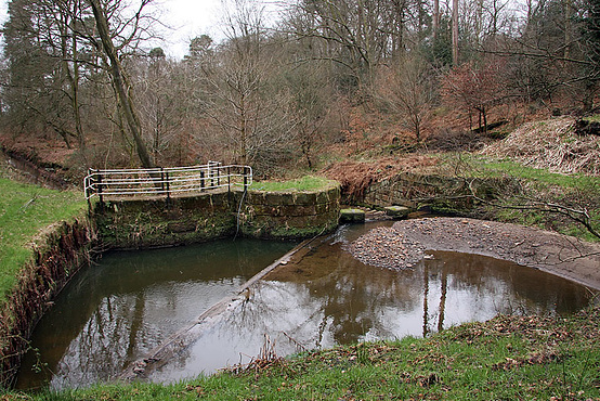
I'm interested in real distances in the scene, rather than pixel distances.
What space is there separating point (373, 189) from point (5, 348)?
45.4 feet

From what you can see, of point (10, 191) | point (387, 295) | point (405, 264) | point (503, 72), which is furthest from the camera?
point (503, 72)

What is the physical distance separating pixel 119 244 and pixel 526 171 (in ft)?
46.2

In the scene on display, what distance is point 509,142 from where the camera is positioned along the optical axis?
1642 centimetres

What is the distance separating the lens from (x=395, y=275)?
8.96 m

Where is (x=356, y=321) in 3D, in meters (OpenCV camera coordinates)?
(1.05, 2.23, 7.02)

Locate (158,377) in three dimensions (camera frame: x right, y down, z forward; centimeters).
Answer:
(-203, 255, 543)

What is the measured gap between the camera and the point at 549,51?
4.97m

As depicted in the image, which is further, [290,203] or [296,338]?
[290,203]

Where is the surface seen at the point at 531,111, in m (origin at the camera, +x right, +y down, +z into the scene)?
(11.21, -4.33, 18.58)

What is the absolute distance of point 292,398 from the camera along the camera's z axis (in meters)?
3.74

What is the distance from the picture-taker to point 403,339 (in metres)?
5.77

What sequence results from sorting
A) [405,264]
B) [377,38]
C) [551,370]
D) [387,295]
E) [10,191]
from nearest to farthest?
[551,370] → [387,295] → [405,264] → [10,191] → [377,38]

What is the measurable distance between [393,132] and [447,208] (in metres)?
7.51

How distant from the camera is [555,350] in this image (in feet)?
13.9

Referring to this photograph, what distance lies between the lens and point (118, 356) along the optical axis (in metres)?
6.25

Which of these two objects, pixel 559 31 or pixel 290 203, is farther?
pixel 559 31

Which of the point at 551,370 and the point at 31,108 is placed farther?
the point at 31,108

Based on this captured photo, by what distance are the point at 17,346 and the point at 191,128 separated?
1470 centimetres

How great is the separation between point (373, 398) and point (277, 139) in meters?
14.4

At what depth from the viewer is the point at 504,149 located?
53.3 ft

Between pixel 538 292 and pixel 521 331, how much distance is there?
2840 mm

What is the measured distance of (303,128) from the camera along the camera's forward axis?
1937cm
